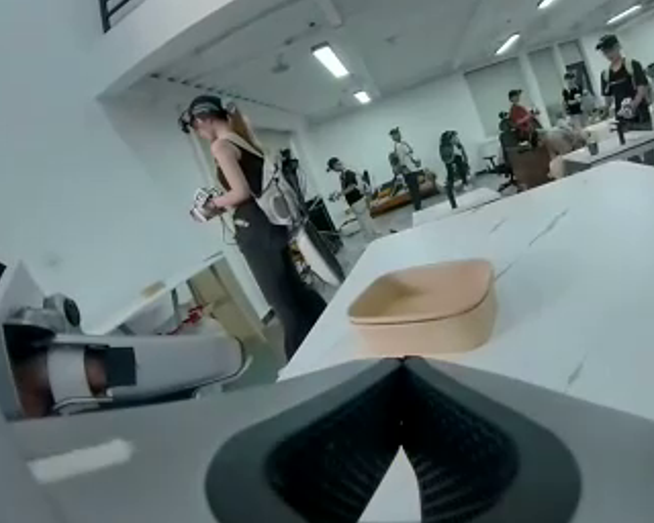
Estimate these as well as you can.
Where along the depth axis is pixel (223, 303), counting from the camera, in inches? 106.7 in
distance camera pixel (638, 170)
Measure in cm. 41.9 cm
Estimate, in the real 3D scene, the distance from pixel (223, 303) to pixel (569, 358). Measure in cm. 273.8 cm
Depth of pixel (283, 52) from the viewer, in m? 3.325 m
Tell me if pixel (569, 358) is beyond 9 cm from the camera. yes
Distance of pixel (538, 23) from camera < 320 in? yes
